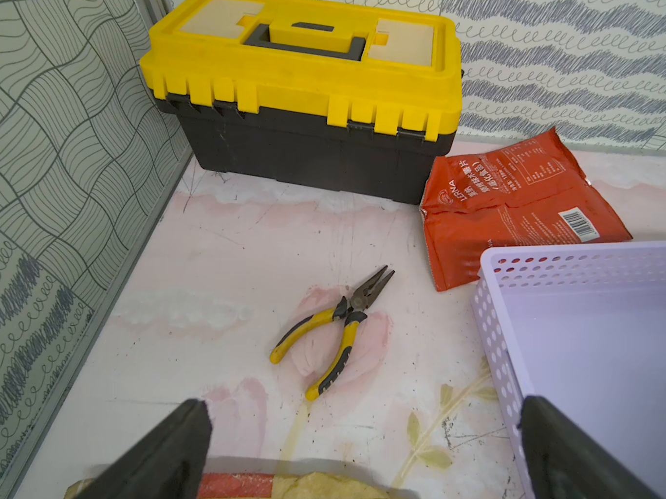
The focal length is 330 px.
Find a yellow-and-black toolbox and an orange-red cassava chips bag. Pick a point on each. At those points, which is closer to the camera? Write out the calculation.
Yellow-and-black toolbox: pixel (310, 91), depth ≈ 34.3 cm
Orange-red cassava chips bag: pixel (514, 195), depth ≈ 46.6 cm
Comparison: 34.3 < 46.6
Answer: yellow-and-black toolbox
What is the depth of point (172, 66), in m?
0.351
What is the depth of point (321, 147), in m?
0.406
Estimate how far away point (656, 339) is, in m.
0.360
